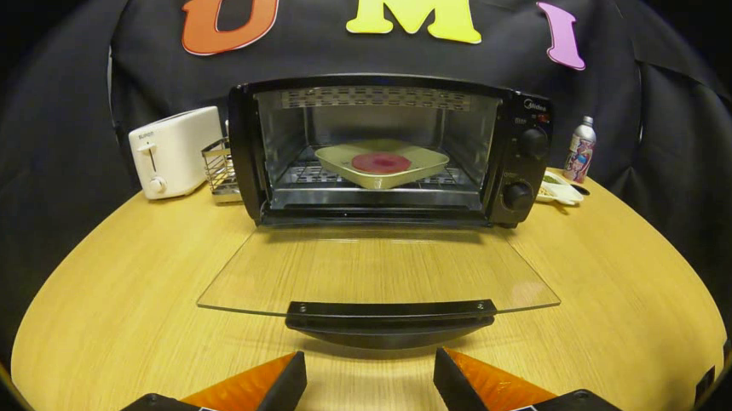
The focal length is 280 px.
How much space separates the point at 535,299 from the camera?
0.226 metres

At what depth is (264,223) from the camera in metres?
0.321

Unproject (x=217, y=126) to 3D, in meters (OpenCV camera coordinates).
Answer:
(-0.345, -0.223, 0.550)

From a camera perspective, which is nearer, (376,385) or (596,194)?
(376,385)

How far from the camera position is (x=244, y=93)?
23.9 cm

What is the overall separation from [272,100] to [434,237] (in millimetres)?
275

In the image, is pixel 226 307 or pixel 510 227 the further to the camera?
pixel 510 227

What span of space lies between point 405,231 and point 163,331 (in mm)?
309

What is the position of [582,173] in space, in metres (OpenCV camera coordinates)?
(0.536, -0.117, 0.521)

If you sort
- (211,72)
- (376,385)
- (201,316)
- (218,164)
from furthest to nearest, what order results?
1. (211,72)
2. (218,164)
3. (201,316)
4. (376,385)

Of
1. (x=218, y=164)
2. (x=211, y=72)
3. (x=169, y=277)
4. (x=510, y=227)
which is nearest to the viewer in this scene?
(x=169, y=277)

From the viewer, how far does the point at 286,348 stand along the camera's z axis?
18.4 centimetres

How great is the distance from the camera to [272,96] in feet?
0.939

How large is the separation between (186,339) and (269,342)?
8.6 centimetres

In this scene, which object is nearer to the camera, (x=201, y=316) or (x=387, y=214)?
(x=201, y=316)

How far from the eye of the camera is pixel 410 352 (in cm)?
18.3

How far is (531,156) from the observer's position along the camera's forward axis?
26.5cm

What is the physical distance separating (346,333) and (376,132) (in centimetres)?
40.7

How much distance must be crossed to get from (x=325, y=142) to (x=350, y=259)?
288 mm

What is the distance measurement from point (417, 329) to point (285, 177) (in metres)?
0.278

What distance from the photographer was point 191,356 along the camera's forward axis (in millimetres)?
163

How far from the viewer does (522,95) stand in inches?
9.23

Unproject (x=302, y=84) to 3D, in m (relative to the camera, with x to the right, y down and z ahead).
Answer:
(-0.062, -0.138, 0.242)
